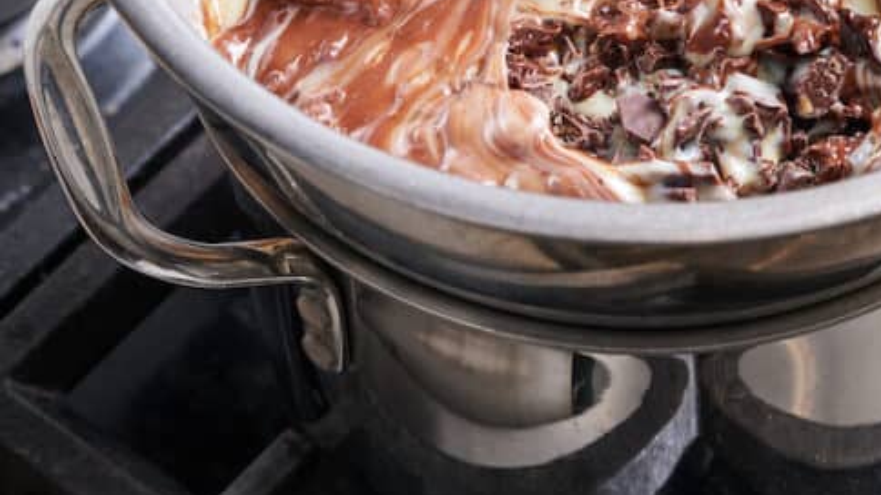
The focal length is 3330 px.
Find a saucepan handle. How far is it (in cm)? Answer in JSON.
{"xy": [113, 201], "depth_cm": 74.2}
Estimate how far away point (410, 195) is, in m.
0.656
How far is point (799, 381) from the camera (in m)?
0.733
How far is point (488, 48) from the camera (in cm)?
77.0
